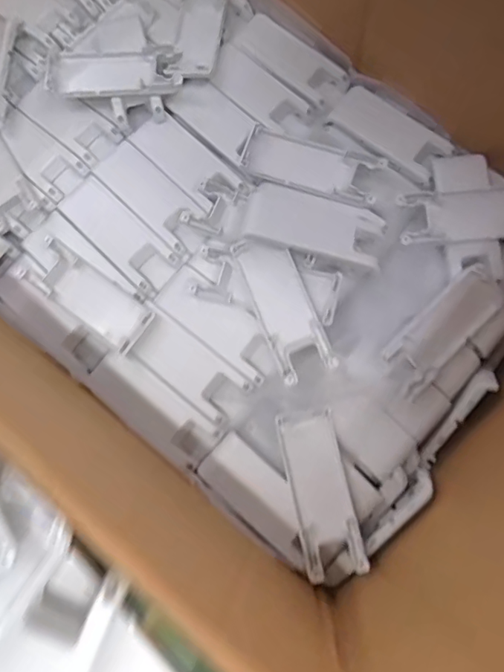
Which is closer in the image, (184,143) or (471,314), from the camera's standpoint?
(471,314)

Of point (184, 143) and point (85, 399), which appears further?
point (184, 143)

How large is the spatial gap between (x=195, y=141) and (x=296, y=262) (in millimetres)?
133

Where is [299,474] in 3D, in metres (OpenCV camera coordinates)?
(0.032, 0.094, 0.341)

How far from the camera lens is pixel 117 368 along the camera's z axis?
1.194 ft

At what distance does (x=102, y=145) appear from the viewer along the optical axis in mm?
408

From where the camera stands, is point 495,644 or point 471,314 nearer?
point 495,644

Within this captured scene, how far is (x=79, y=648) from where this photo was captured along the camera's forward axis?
0.176 meters

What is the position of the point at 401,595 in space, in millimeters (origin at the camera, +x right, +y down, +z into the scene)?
(79, 138, 268)

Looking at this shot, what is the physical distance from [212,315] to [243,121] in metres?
0.158

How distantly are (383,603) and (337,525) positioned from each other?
0.208ft

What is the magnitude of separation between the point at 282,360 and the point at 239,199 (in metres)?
0.132

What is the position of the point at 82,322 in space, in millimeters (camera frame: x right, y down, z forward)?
(-124, -9, 366)

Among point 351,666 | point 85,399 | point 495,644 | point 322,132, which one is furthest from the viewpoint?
point 322,132

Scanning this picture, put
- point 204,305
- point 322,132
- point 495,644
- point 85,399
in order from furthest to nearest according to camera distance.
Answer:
point 322,132 → point 204,305 → point 85,399 → point 495,644

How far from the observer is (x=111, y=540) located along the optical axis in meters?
0.169

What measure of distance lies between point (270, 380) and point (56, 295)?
16.9cm

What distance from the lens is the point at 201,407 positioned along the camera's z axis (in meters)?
0.351

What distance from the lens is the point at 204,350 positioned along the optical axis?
359mm

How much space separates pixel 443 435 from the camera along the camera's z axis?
372 millimetres

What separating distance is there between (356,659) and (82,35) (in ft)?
1.615

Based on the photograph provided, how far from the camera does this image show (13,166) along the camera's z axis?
0.400 meters

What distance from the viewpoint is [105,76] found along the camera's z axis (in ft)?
1.276
